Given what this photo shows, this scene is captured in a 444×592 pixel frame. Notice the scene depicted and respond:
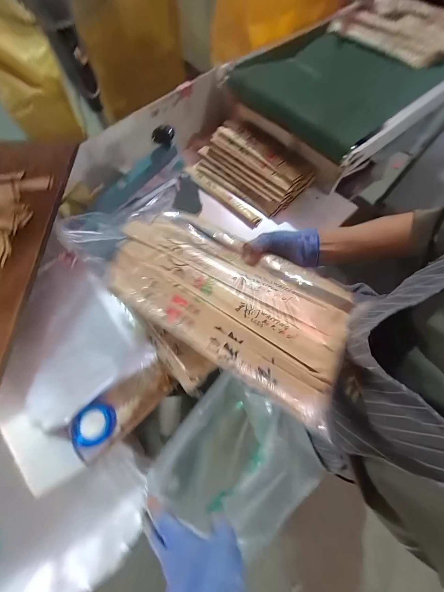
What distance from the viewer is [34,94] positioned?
44.73 inches

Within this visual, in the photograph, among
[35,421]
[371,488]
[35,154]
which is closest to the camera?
[371,488]

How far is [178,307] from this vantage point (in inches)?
9.55

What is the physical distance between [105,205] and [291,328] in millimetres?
448

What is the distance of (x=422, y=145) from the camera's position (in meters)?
0.769

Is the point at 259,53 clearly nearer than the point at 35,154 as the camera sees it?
No

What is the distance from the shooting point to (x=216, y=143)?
2.051 feet

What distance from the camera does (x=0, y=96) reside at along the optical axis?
1.071 meters

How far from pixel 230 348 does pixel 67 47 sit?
2.723 ft

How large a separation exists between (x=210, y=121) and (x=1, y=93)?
118.3 centimetres

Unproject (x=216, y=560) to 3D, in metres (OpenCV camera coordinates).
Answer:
(-0.006, 0.272, 0.227)

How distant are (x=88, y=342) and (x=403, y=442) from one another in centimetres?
47.9

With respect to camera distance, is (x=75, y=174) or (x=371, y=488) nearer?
(x=371, y=488)

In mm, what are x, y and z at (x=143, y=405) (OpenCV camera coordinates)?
(-153, 214, 432)

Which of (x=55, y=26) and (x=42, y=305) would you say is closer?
(x=42, y=305)

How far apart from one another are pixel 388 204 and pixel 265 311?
1.127m

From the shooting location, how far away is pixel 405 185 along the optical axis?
90.5 centimetres

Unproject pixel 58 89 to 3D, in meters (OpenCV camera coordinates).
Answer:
(-0.837, -1.058, 1.136)

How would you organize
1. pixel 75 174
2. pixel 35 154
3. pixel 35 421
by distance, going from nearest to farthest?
pixel 35 421, pixel 35 154, pixel 75 174

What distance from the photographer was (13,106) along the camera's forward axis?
1.105 meters

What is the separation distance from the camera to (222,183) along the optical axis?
62.0cm

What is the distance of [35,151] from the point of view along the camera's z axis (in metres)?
0.501

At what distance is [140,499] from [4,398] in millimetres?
352
